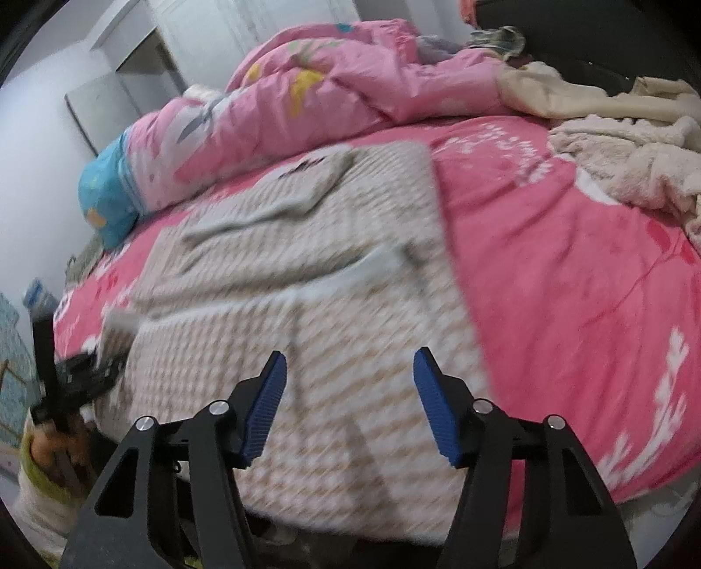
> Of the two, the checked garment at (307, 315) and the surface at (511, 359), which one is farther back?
The checked garment at (307, 315).
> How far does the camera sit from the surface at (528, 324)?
Around 142 mm.
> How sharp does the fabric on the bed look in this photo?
The fabric looks rather soft and smeared, with little fine detail.
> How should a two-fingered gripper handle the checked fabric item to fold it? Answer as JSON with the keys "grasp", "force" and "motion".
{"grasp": "pinch the fabric at an edge or corner", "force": "gentle but firm enough not to slip", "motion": "lift slightly, carry the edge over, then lay it down slowly"}
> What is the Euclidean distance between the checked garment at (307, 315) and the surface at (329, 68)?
Around 509 mm.
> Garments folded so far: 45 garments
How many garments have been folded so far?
45 garments
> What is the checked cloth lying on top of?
a pink patterned bed cover
